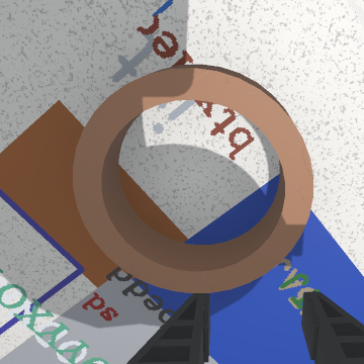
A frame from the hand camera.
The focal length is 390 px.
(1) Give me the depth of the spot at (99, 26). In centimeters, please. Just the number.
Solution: 17
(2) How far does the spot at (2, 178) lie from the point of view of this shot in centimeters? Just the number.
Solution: 20
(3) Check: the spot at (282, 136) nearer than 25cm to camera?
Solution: Yes
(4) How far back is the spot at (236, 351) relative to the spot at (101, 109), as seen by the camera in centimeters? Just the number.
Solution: 6
